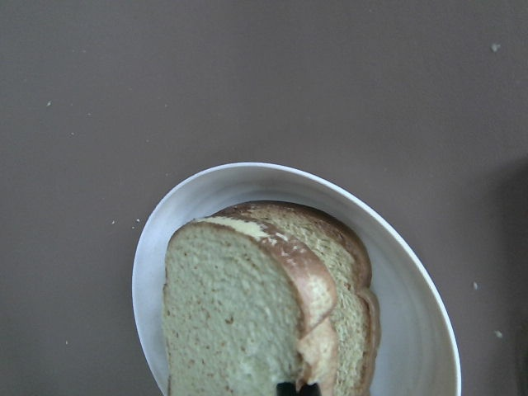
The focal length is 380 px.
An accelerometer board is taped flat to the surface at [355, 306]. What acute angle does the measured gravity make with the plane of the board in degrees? 81
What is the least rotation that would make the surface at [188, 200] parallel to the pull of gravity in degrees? 40
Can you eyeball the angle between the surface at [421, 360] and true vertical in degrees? 49
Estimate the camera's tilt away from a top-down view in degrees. 31
